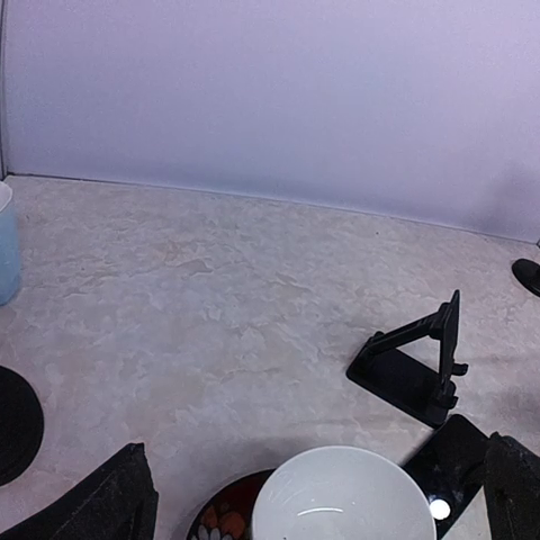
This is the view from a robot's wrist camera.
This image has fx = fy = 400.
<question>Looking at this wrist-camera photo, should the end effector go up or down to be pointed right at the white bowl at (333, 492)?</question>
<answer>down</answer>
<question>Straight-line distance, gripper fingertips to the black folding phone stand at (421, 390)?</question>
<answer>33.0 cm</answer>
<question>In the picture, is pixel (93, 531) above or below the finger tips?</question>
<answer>below</answer>
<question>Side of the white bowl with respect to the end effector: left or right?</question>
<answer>right</answer>
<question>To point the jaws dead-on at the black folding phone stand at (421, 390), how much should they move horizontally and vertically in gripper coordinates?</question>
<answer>11.3 cm to the right, 20.0 cm down</answer>
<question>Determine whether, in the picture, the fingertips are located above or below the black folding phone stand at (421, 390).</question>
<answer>below</answer>
